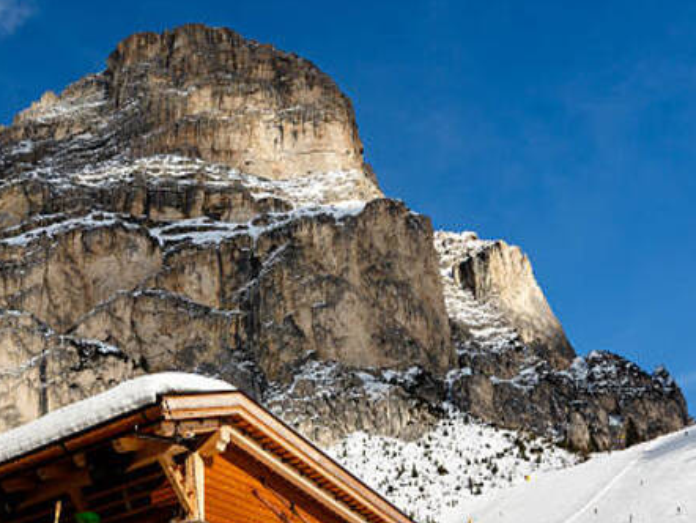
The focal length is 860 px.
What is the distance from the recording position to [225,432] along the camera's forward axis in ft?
36.2

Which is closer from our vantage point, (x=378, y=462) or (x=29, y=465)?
(x=29, y=465)

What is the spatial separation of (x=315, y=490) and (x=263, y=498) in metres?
1.39

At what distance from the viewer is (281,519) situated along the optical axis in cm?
1291

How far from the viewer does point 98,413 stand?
33.4ft

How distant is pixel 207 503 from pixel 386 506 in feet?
16.6

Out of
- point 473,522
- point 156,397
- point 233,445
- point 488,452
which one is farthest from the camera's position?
point 488,452

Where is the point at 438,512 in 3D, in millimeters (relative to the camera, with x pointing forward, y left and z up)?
(47147, -5053, -14055)

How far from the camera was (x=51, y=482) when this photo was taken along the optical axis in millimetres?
11469

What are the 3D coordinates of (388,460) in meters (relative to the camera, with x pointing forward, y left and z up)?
(70.98, -3.36, -16.75)

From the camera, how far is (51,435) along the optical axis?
10297 mm

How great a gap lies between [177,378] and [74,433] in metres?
1.40

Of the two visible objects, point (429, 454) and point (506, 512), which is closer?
point (506, 512)

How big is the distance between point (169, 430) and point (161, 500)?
164 centimetres

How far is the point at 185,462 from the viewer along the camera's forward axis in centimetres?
1083

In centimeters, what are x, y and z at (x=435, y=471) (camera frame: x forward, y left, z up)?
(6387, -659, -1591)

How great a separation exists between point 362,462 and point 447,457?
7.05m

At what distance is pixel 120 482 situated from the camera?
37.6ft

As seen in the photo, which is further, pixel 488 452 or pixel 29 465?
pixel 488 452

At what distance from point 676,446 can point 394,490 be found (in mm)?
19406

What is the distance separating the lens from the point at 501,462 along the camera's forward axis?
212ft

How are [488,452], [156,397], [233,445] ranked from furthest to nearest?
1. [488,452]
2. [233,445]
3. [156,397]

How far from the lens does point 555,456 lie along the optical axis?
65317mm
